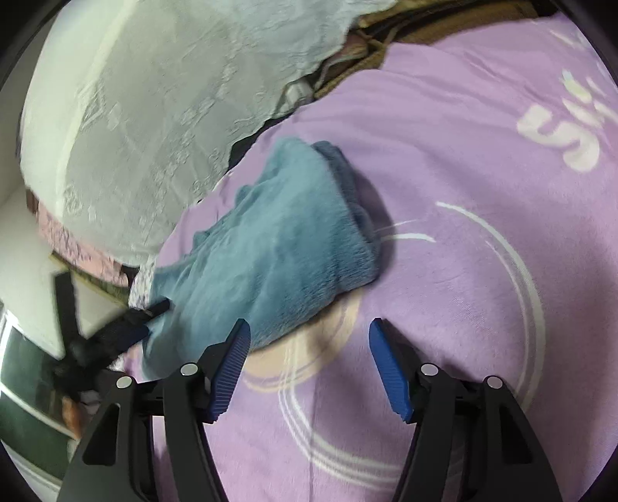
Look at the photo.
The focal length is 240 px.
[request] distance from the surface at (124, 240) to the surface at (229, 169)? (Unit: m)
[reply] Roughly 0.598 m
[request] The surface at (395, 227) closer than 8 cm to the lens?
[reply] No
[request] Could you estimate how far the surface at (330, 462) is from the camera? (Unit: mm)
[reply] Roughly 88 mm
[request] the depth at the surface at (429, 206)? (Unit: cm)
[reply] Roughly 12.3 cm
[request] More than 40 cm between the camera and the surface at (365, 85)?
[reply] No
